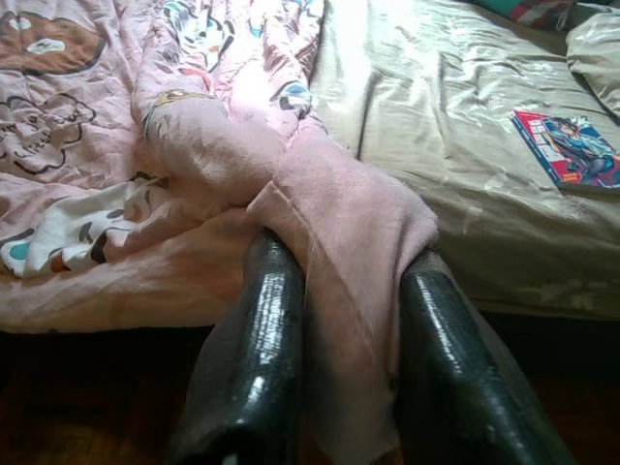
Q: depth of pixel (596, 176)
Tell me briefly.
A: Maybe 0.599 metres.
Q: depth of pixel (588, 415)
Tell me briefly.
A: Maybe 0.798 metres.
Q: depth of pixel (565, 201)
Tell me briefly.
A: Maybe 0.570 metres.
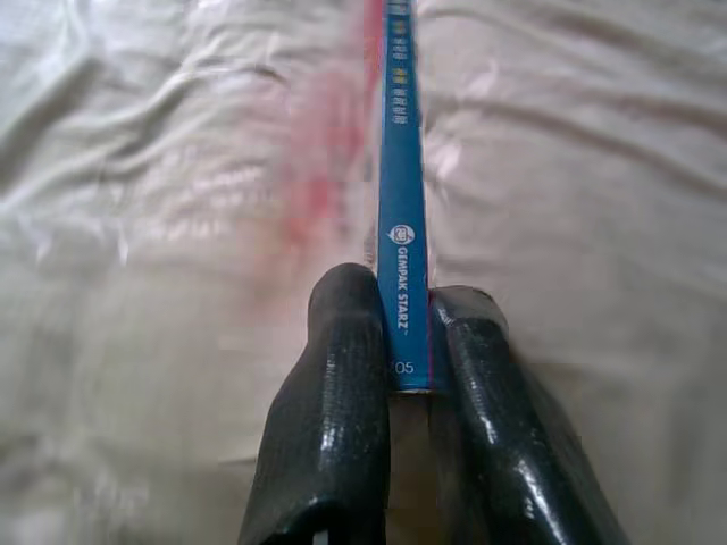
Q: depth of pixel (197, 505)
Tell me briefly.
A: Maybe 0.249 metres.
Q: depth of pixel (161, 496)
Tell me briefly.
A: Maybe 0.249 metres.
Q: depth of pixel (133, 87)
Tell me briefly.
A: Maybe 0.457 metres.
